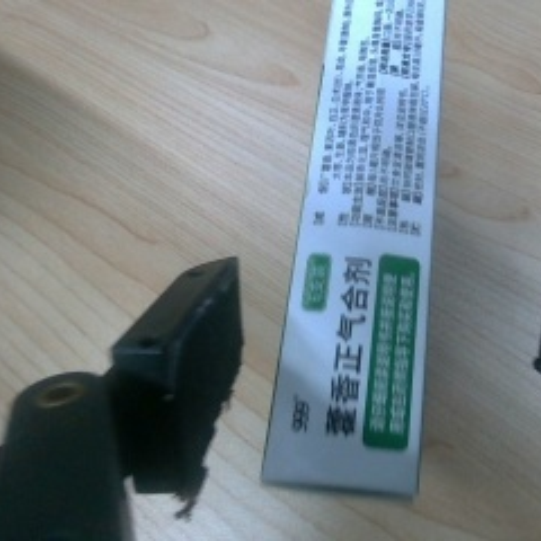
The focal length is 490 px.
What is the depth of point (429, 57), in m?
0.112
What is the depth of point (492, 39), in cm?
22.6
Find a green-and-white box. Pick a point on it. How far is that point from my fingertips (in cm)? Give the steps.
Where the fingertips would meet: at (382, 298), depth: about 11.2 cm
Green-and-white box: at (350, 379), depth: about 9.0 cm
Ahead = object depth - fingertip depth = 9.0 - 11.2 = -2.2 cm
Right of the fingertips: about -0.8 cm
Down from the fingertips: about 1.4 cm
Straight-line distance = sqrt(ahead^2 + right^2 + down^2) = sqrt((-2.2)^2 + (-0.8)^2 + 1.4^2) = 2.7 cm
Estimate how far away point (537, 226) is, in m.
0.199
